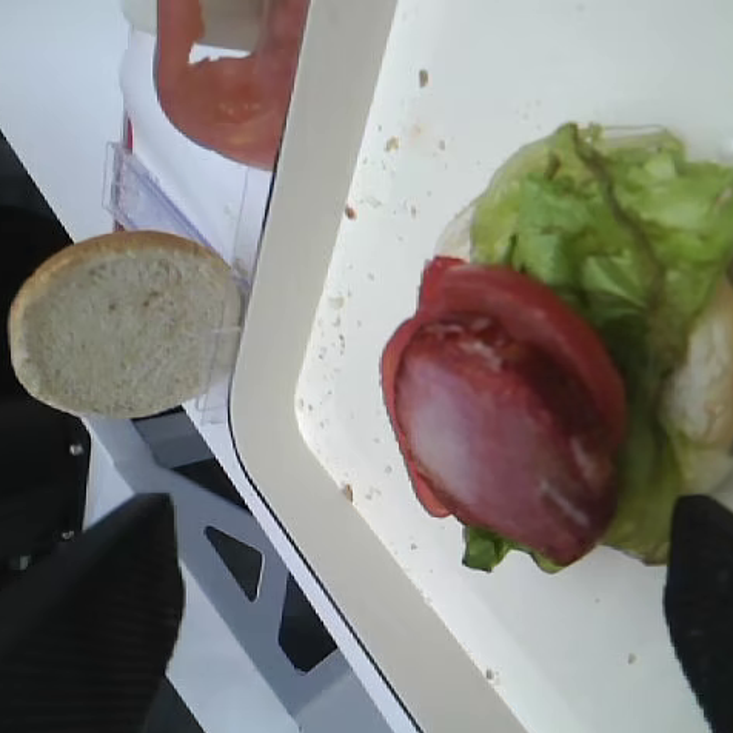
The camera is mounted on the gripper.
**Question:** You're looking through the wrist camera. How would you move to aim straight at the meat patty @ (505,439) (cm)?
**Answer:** right 1.5 centimeters, then up 0.8 centimeters

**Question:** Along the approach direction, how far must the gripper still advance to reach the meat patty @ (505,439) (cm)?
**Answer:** 2.2 centimeters

